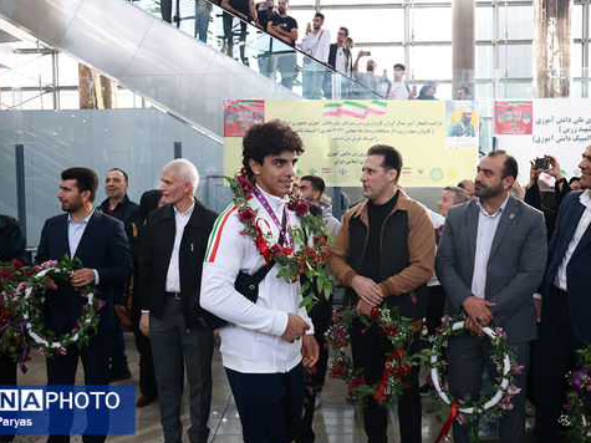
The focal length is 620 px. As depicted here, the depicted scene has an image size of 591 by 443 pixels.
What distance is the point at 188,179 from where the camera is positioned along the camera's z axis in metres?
3.76

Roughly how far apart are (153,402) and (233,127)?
3.28 metres

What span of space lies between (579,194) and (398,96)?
4.15 metres

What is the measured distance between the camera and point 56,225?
3869 millimetres

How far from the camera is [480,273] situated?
11.1 ft

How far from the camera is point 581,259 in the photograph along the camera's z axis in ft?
10.5

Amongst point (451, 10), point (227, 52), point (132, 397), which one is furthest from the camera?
point (451, 10)

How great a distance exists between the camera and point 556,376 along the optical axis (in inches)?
138

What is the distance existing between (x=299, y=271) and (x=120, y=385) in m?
3.69

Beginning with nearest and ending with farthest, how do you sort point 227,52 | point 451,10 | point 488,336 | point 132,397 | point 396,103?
point 488,336
point 132,397
point 396,103
point 227,52
point 451,10

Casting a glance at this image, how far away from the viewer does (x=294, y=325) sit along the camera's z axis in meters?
2.30

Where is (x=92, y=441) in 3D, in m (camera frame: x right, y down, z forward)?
(-1.24, 1.34, 3.78)

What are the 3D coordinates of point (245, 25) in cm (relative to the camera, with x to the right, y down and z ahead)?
(-69, -273, 862)

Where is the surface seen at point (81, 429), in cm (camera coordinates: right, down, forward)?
(-149, 145, 430)

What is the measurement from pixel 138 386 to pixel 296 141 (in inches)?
148

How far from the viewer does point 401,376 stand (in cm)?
329

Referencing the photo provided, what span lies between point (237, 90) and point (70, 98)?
2062 mm

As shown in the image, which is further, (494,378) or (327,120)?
(327,120)

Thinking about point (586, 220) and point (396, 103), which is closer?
point (586, 220)

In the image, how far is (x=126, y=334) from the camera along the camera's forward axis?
750cm

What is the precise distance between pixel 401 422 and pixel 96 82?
7.27 m

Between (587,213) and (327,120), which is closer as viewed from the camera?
(587,213)

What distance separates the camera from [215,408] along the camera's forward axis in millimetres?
4880
